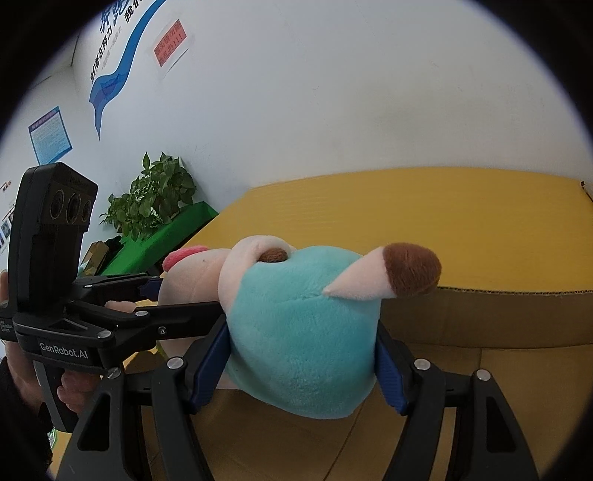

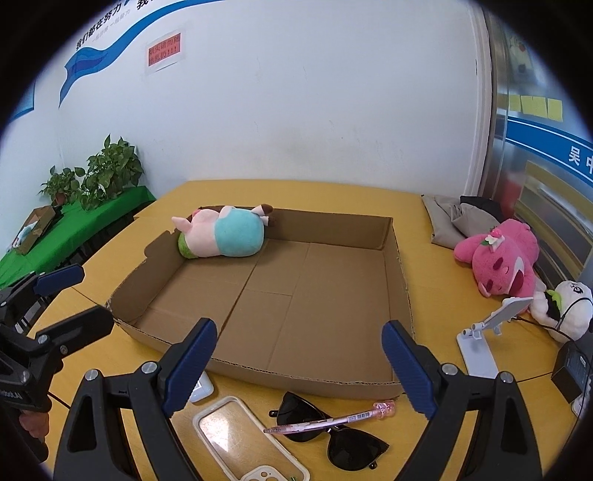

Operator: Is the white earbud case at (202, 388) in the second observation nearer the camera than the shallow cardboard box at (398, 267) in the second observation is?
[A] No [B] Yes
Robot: [B]
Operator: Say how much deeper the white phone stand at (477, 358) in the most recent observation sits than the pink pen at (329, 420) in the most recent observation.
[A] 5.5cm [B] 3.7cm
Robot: [A]
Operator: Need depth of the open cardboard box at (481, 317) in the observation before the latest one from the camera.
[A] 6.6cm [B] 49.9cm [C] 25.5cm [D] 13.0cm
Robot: [D]
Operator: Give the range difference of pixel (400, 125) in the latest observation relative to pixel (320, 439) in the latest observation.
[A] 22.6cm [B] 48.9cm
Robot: [B]
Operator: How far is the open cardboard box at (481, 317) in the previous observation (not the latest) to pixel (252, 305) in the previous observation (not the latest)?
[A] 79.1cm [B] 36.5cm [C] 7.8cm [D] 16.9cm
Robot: [D]
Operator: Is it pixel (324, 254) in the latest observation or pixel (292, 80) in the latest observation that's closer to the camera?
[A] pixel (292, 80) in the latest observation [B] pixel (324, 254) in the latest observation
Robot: [B]
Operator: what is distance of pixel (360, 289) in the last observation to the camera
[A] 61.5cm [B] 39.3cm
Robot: [B]
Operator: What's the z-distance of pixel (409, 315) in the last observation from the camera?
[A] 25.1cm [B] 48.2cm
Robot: [A]
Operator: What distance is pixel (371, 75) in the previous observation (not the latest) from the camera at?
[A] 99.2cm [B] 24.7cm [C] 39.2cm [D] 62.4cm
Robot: [C]
